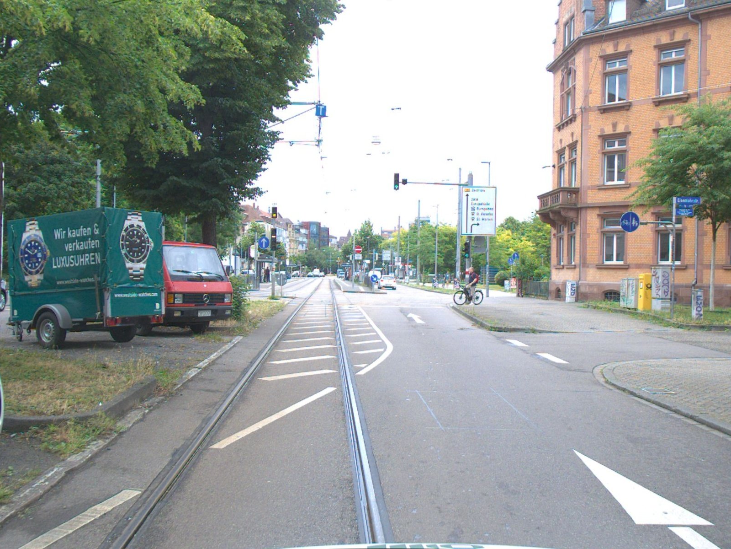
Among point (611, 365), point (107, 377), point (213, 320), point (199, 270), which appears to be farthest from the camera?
point (199, 270)

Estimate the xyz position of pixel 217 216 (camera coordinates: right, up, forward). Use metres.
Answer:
(-3.61, 1.36, 18.10)

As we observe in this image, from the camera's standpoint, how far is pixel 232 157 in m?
18.4

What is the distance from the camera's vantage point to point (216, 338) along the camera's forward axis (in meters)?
15.5

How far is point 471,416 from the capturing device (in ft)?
26.3

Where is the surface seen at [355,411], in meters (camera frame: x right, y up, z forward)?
(-0.12, -1.49, 8.40)

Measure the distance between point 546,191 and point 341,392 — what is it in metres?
32.1

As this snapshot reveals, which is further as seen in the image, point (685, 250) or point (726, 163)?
point (685, 250)

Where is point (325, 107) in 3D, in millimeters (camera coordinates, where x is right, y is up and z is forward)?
(-1116, 4508, 20913)

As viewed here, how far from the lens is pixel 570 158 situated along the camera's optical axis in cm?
3858

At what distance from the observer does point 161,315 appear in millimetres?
13593

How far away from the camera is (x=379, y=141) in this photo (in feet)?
128

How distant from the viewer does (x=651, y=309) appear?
80.6ft

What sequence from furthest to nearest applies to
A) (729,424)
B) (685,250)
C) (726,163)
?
(685,250) → (726,163) → (729,424)

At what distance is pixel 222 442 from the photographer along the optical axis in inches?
262

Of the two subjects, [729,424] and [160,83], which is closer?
[729,424]

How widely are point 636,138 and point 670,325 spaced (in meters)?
16.0

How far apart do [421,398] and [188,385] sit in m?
3.09

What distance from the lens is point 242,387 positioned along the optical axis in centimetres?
976

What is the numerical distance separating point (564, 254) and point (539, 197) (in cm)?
357

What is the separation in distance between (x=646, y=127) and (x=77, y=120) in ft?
98.5

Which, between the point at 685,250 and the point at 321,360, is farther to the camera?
the point at 685,250

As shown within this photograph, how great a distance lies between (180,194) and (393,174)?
2049 centimetres
